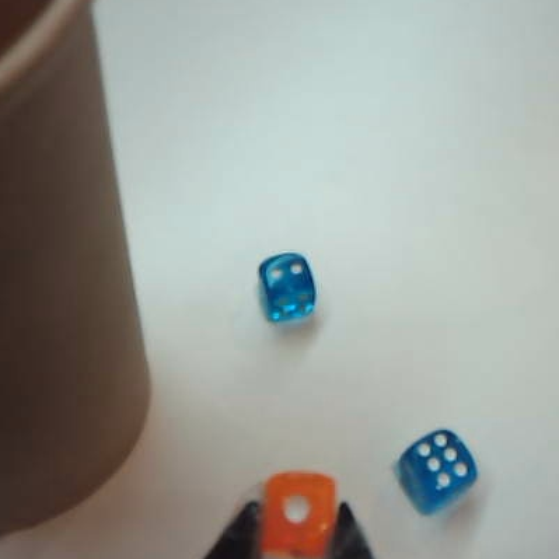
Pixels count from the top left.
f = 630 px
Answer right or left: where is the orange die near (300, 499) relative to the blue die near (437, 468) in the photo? left
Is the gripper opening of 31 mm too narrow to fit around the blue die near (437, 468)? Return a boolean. false
